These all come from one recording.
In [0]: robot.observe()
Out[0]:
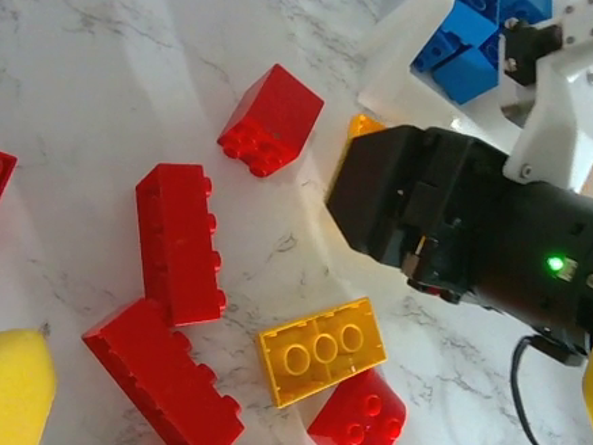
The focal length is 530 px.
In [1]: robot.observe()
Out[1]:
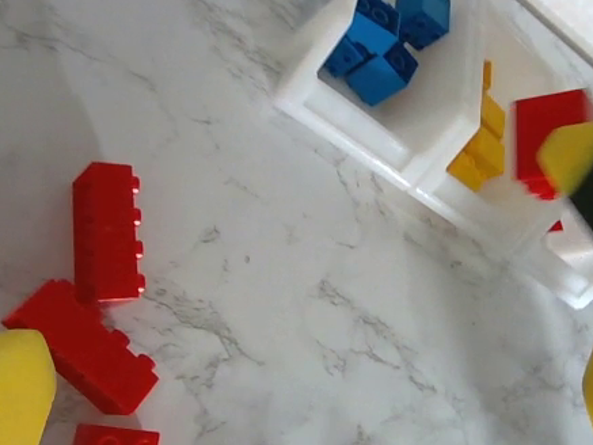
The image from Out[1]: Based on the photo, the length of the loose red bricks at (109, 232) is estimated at 0.06 m.
